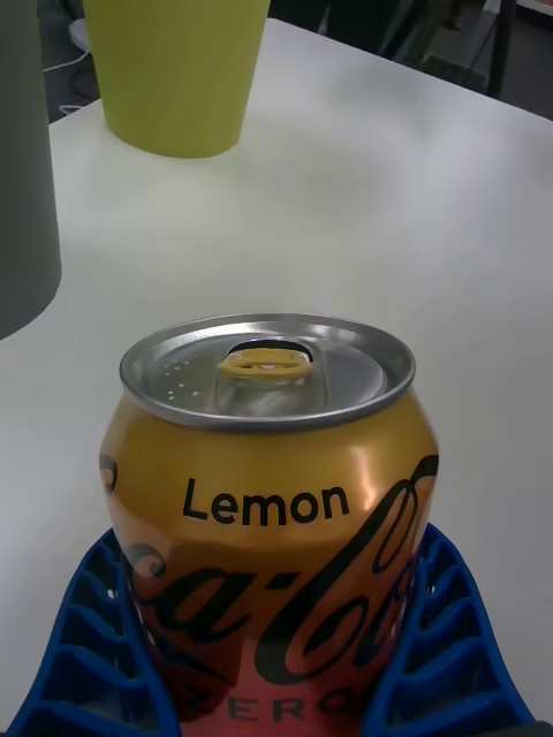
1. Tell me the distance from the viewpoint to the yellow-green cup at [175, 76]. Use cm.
about 43.4 cm
